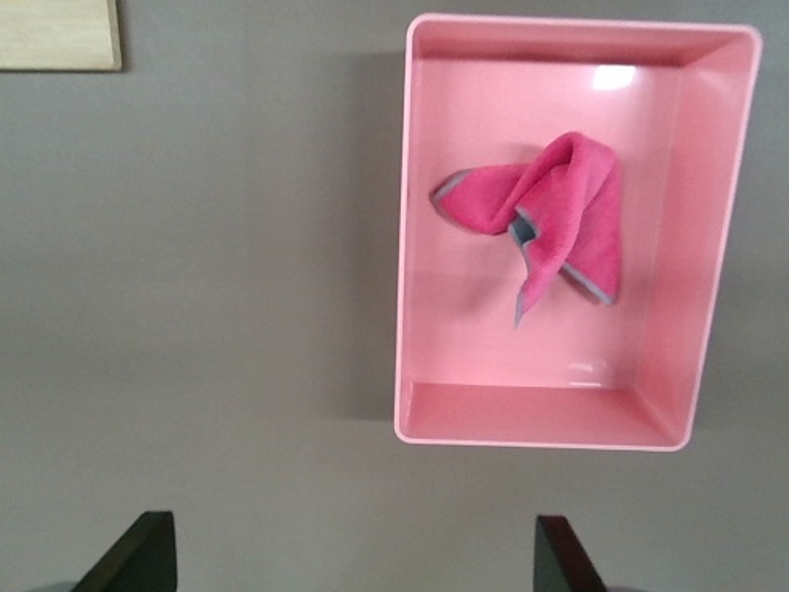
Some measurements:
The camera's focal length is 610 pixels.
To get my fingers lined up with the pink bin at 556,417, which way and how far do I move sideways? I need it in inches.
right by 5.9 in
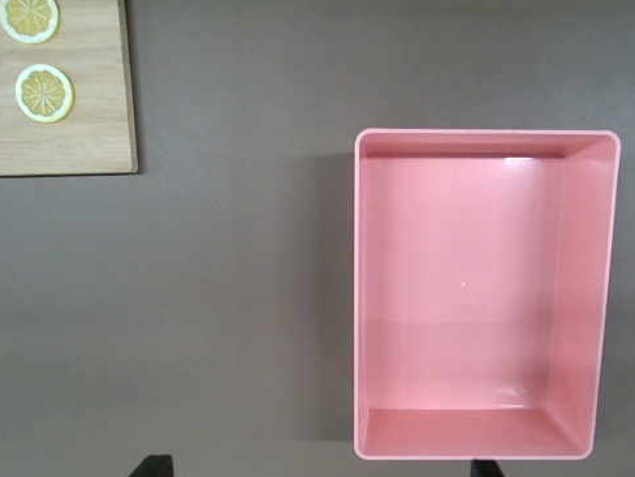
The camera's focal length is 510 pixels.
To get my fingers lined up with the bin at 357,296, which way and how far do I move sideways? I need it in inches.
right by 0.4 in
